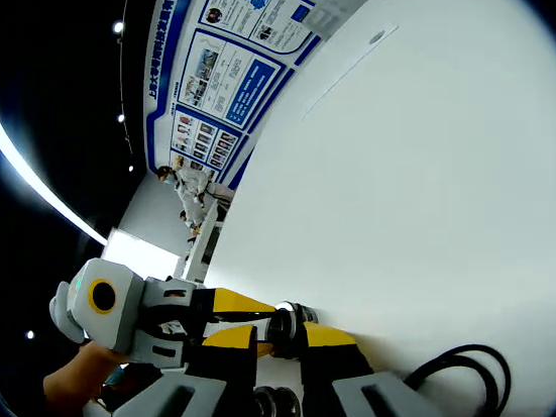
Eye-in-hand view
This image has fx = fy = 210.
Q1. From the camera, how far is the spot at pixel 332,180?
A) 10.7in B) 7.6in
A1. B

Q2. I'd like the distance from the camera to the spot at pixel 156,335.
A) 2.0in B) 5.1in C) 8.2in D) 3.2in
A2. B

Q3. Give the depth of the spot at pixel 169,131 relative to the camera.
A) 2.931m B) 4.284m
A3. A

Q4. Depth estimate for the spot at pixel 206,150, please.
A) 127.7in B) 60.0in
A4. A

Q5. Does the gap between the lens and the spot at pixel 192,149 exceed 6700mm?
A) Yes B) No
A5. B

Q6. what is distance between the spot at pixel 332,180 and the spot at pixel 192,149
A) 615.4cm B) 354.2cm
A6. B

